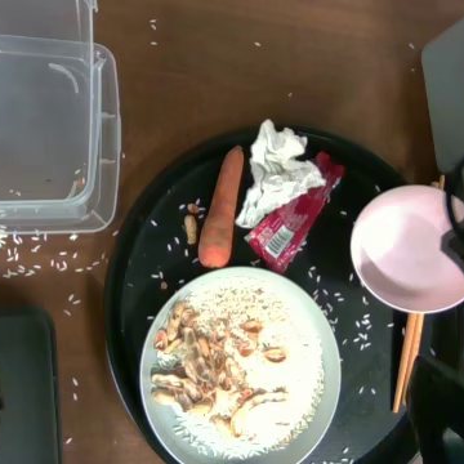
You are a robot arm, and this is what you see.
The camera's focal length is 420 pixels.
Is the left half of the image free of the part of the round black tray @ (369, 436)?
yes

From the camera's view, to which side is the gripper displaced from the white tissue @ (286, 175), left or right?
left

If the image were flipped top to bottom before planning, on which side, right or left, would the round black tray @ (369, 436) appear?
right

